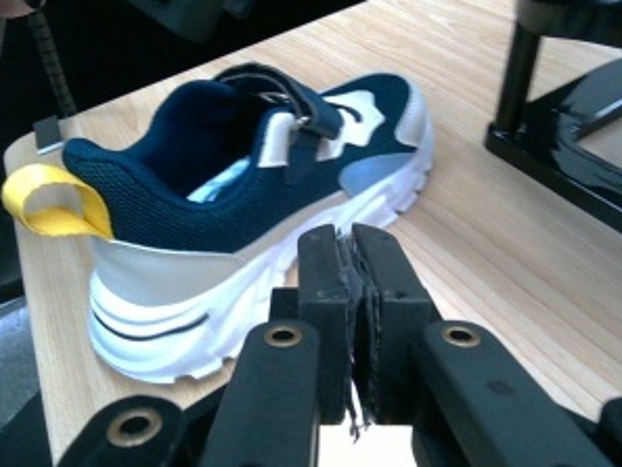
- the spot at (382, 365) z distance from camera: 73 millimetres.
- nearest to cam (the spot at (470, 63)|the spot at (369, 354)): The spot at (369, 354).
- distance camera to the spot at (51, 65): 376 millimetres.
